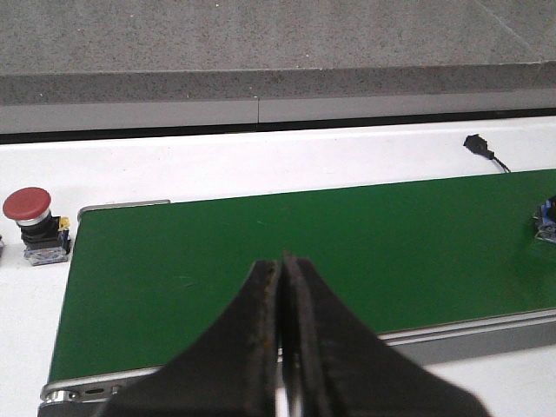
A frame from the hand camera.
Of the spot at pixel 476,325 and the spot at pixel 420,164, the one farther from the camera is the spot at pixel 420,164.
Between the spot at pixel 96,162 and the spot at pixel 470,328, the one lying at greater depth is the spot at pixel 96,162.
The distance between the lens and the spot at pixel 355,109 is 591 mm.
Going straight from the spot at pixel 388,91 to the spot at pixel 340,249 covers 287 mm.
